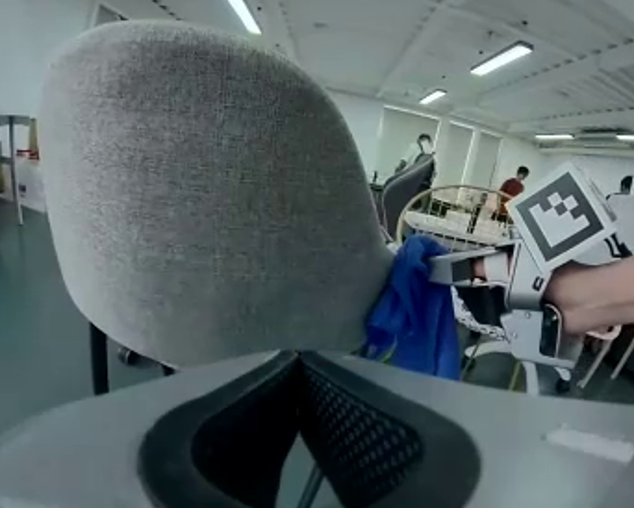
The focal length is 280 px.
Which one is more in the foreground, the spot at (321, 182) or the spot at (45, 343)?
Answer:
spot at (321, 182)
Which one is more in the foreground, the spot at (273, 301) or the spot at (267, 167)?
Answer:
spot at (267, 167)
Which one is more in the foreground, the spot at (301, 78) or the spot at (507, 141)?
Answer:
spot at (301, 78)
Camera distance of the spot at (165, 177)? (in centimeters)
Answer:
14.8
